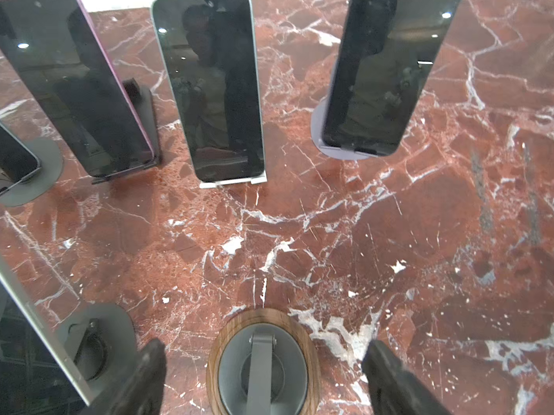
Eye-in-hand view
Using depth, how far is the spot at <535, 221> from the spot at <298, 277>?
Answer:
Roughly 23.2 centimeters.
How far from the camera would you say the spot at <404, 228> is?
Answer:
Roughly 26.8 centimeters.
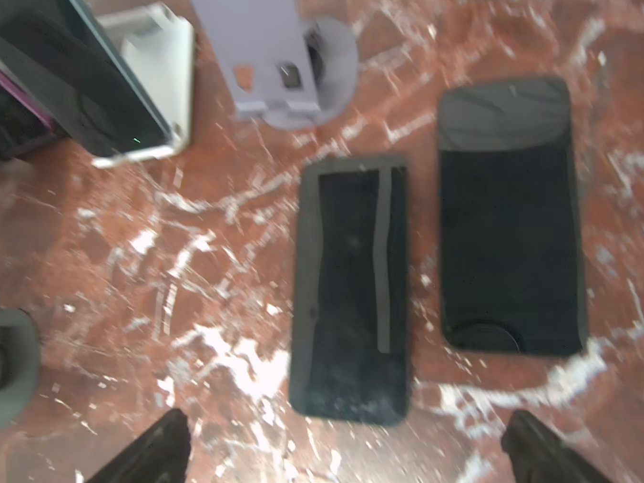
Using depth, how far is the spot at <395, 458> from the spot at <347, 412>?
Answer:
Roughly 3.4 centimeters.
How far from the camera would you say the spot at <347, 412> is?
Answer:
Roughly 18.3 centimeters.
